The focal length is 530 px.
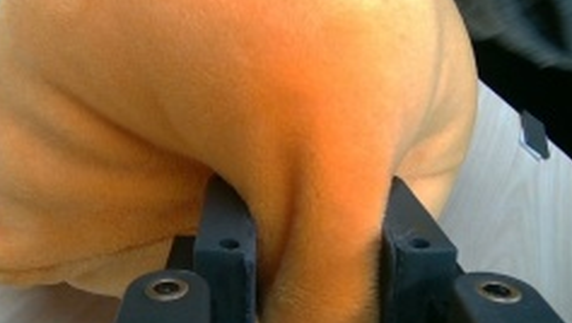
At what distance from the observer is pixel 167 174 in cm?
9.5

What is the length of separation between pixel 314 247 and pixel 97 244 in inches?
1.85

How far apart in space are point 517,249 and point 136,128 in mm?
266

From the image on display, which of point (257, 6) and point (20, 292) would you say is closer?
point (257, 6)

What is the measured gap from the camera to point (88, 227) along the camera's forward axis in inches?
3.86

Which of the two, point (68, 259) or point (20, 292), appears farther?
point (20, 292)

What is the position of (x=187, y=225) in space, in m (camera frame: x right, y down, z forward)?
(-0.020, 0.013, 0.103)

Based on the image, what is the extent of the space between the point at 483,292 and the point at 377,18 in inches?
1.62

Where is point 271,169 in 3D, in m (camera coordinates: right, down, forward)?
(-0.002, 0.001, 0.081)

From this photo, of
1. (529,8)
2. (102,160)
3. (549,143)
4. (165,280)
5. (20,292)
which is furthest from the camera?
(549,143)

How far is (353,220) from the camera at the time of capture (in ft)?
0.262

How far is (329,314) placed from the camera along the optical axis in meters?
0.081

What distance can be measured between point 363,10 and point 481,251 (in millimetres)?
230

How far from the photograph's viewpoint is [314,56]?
0.076 metres

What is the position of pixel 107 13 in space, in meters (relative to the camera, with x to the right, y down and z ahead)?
(-0.028, -0.023, 0.081)

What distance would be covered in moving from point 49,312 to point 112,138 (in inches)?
3.12

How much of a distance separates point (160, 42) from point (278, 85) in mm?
19

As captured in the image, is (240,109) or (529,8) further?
(529,8)

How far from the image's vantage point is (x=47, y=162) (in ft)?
0.301

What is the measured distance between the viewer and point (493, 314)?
0.066m

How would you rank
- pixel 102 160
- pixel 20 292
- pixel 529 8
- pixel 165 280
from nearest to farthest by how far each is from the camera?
pixel 165 280 → pixel 102 160 → pixel 20 292 → pixel 529 8

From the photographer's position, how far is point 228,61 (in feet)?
0.254

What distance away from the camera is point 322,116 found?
77mm
